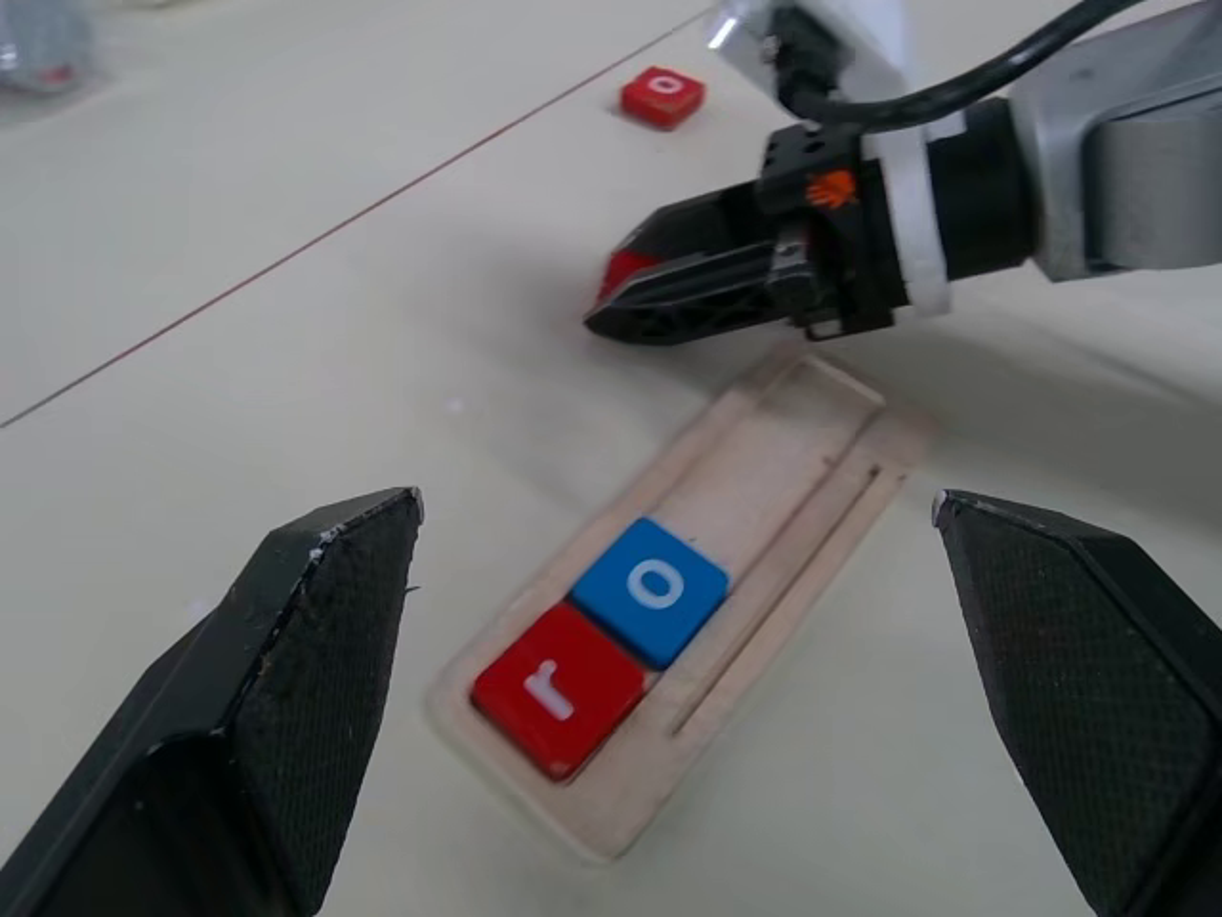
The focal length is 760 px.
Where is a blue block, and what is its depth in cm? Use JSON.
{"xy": [652, 591], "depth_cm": 19.5}
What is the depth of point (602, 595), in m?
0.194
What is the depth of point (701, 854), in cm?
16.4
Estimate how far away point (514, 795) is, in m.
0.169
